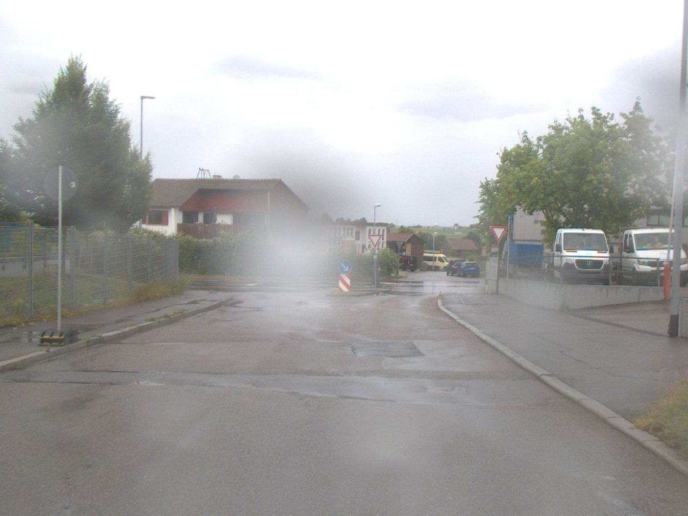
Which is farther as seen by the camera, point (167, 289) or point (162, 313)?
point (167, 289)

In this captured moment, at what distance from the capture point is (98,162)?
28.2m

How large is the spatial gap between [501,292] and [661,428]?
93.7 feet

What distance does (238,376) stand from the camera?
431 inches

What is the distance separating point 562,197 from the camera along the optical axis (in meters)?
36.5

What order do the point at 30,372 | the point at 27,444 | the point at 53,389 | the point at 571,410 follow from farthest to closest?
the point at 30,372 → the point at 53,389 → the point at 571,410 → the point at 27,444

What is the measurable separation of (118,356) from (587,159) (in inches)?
1105

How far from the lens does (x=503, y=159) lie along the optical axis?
138 feet

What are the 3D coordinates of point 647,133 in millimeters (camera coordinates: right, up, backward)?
(14548, 5707, -37202)

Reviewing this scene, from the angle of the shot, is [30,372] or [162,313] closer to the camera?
[30,372]

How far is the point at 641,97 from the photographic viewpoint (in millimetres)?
38368

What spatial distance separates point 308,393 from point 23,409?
3123 mm

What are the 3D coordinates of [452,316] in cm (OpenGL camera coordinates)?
(315, -164, -2290)

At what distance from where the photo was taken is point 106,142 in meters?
27.9

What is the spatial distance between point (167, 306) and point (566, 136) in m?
22.8

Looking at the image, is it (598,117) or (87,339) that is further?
(598,117)

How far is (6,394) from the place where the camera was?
9.41 m

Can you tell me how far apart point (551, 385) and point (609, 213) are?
29.2 m

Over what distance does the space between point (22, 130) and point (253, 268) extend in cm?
3897

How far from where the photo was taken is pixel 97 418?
7931mm

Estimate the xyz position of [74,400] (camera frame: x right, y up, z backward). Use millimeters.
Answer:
(-3028, -1536, -9119)

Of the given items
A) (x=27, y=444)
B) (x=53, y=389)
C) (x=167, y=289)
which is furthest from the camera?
(x=167, y=289)

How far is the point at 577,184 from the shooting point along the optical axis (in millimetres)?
36510
